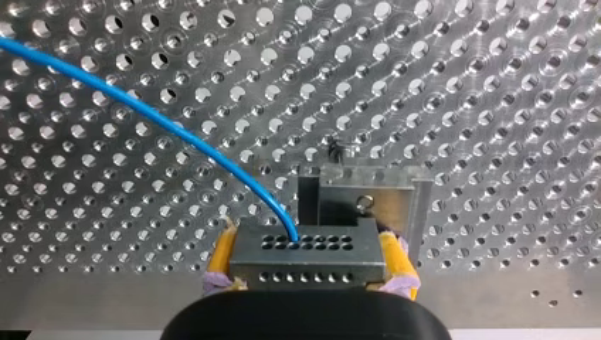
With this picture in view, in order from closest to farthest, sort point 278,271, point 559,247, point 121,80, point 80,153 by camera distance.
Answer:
1. point 278,271
2. point 121,80
3. point 80,153
4. point 559,247

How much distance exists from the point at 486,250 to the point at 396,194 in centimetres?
20.0

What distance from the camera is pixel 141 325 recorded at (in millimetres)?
350

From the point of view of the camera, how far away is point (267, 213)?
28.7 cm

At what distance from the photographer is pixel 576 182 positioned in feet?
0.863

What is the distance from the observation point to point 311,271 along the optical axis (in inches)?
4.36

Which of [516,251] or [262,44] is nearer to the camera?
[262,44]

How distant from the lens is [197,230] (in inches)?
11.67

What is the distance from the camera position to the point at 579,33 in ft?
0.715

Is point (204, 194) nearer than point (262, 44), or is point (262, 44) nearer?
point (262, 44)

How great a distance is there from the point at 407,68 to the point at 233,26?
0.096 m

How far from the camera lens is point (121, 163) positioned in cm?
27.2

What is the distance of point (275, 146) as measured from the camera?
0.260 metres

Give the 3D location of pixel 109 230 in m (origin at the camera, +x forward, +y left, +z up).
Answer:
(0.299, 0.134, -0.034)

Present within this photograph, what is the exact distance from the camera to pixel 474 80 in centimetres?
23.3

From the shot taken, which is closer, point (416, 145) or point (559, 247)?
point (416, 145)

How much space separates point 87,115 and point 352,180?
19.7 centimetres

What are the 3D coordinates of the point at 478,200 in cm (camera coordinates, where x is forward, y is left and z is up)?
(27.3, -11.2, -1.2)

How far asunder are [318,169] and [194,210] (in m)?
0.175

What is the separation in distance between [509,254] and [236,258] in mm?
244

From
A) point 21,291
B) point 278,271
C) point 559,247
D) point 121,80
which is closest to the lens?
point 278,271

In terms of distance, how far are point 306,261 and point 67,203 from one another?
0.239 metres

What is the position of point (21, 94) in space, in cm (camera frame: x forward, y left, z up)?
(24.9, 16.3, 5.1)
